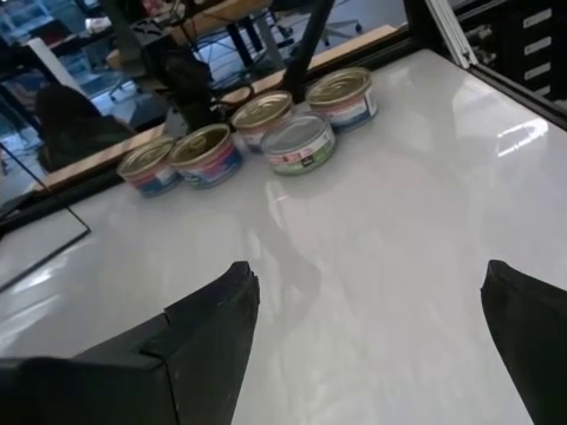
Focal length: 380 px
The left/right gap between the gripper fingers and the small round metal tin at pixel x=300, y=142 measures 4.9 cm left.
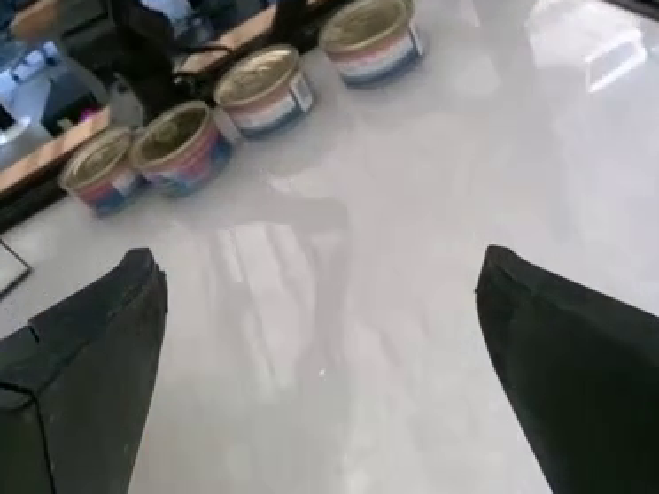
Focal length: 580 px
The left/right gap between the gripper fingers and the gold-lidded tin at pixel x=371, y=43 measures 7.1 cm right.
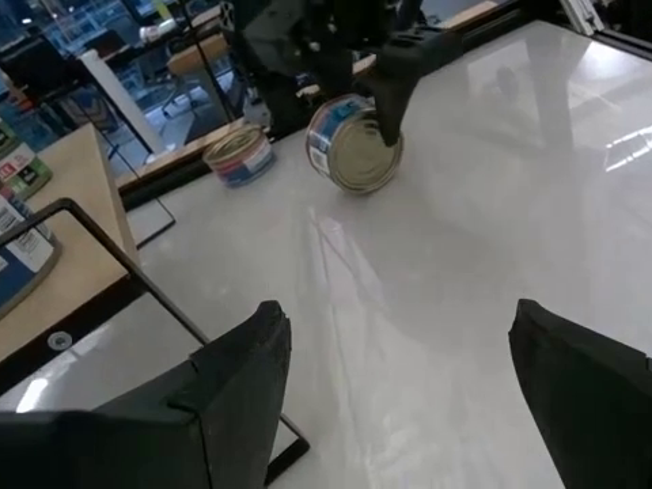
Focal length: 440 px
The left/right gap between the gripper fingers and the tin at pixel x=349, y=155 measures 2.0 cm left.
